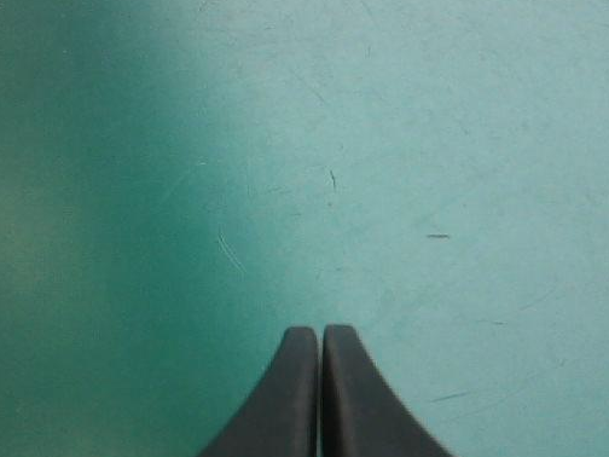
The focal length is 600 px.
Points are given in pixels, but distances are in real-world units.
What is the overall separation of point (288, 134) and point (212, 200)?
46 millimetres

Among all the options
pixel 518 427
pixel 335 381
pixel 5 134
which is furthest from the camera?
pixel 5 134

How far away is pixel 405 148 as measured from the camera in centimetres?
26.5

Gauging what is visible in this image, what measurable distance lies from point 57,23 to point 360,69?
0.156m

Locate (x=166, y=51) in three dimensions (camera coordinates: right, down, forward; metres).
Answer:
(-0.068, -0.087, 0.295)

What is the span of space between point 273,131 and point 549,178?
12.3 cm

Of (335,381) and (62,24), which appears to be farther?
(62,24)

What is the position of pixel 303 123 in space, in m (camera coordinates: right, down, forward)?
(0.000, -0.048, 0.274)

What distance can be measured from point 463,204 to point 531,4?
11.5cm

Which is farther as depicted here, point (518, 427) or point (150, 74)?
point (150, 74)

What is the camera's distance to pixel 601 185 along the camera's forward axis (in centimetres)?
25.2

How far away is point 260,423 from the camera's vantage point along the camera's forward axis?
82 mm

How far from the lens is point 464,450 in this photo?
0.219m

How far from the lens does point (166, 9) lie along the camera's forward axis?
12.00 inches

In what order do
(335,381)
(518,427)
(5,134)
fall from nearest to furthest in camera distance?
(335,381) < (518,427) < (5,134)

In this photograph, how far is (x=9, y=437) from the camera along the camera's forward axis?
0.232 metres

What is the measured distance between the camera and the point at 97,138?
0.279 meters

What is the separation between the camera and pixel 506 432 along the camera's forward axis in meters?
0.220

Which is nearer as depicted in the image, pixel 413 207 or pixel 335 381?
pixel 335 381

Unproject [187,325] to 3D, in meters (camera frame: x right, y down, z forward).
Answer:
(-0.047, 0.039, 0.243)

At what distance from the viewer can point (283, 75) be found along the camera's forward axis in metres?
0.285

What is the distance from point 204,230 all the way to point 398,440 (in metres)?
0.190

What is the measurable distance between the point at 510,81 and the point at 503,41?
0.023 meters
